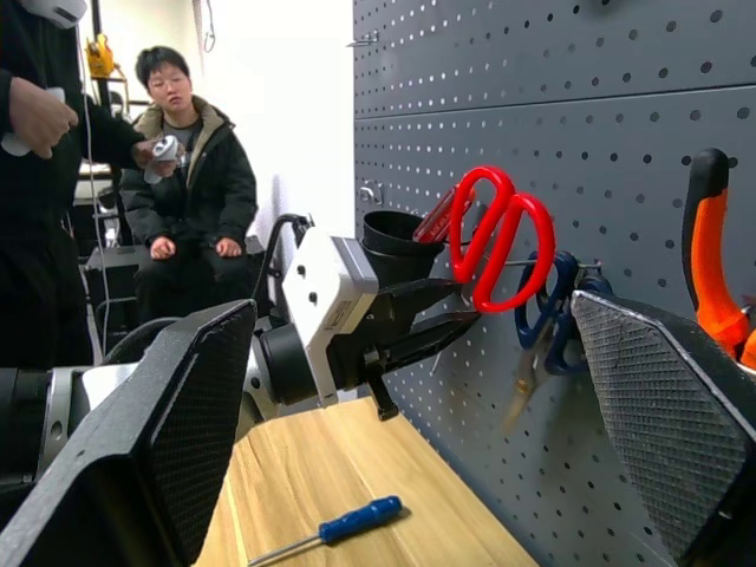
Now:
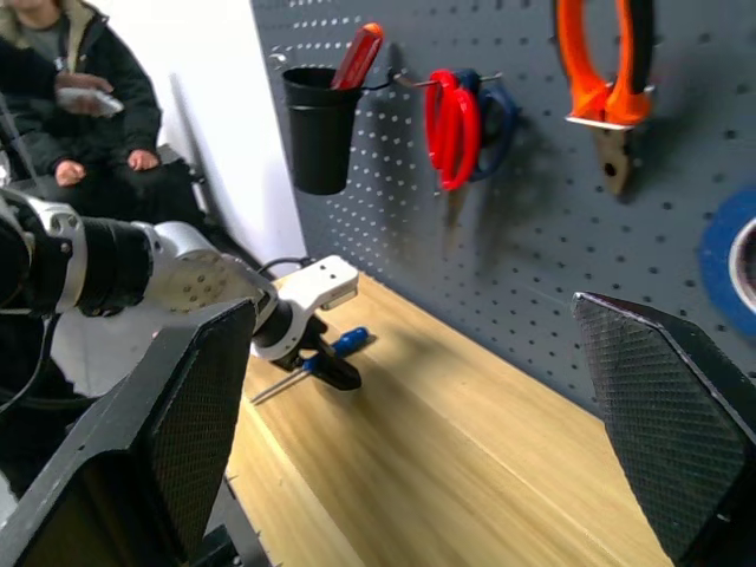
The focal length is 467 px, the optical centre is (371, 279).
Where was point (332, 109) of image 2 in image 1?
[408, 259]
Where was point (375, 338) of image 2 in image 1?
[408, 513]
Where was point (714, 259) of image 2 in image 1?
out of view
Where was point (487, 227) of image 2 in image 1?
[561, 422]
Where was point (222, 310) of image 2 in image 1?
on the gripper
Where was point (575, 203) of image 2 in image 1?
hidden
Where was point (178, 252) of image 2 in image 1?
hidden
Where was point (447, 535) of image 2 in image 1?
out of view
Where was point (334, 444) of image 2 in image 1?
out of view
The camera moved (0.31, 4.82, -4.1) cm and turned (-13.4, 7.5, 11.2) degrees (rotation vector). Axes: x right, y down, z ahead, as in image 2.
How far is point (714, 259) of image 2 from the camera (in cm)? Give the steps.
Same point in image 1: out of view, so can't triangulate
Depth by eye ≈ 27.7 cm
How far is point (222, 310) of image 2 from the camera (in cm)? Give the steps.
Same point in image 1: it moves with the camera, so can't triangulate
Depth by eye ≈ 8.7 cm
